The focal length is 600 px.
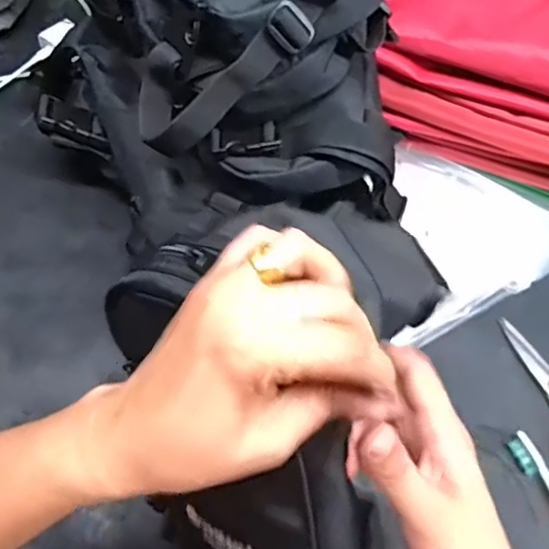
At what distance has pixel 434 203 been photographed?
0.62m

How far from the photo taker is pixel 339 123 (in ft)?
1.50

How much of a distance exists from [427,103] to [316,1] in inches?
9.82

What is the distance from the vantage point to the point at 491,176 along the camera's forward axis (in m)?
0.65

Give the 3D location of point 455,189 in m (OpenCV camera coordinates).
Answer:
(0.182, -0.092, 0.633)

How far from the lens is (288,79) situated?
441 mm

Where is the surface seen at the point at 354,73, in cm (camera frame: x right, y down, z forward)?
(6.3, -16.6, 48.4)

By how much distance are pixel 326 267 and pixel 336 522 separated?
0.14 metres

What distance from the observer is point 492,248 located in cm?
61.8

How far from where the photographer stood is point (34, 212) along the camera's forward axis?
578mm

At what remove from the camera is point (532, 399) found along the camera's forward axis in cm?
55.0

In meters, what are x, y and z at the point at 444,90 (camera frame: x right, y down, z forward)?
(0.164, -0.185, 0.596)

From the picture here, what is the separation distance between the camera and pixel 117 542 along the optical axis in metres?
0.45

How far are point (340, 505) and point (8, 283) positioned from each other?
38.0cm

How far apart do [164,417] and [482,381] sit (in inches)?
15.91

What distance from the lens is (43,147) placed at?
0.62m

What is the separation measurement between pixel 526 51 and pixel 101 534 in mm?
538

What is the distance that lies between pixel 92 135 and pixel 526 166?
0.43m
